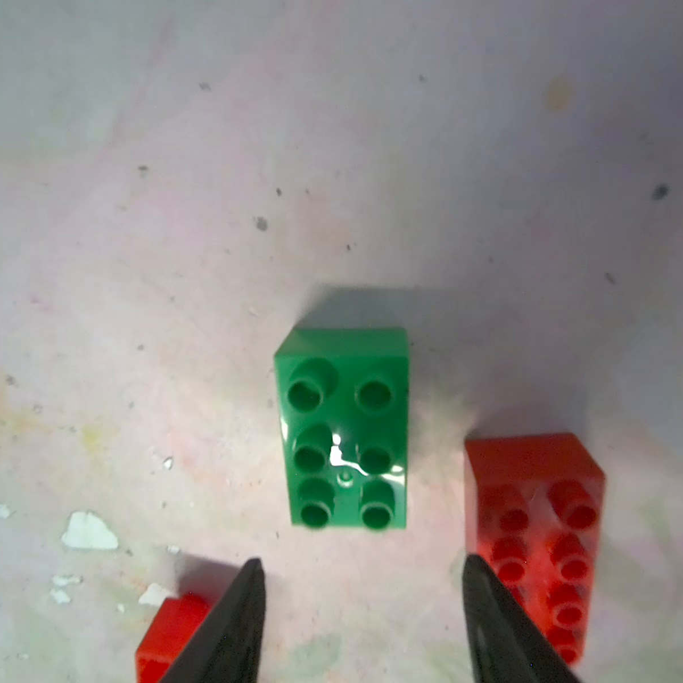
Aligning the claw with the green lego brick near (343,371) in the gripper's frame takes 0.3 centimeters to the left and 4.5 centimeters up.
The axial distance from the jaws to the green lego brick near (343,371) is 1.5 centimeters.
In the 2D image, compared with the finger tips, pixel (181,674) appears lower.
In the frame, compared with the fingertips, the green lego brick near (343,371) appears higher.
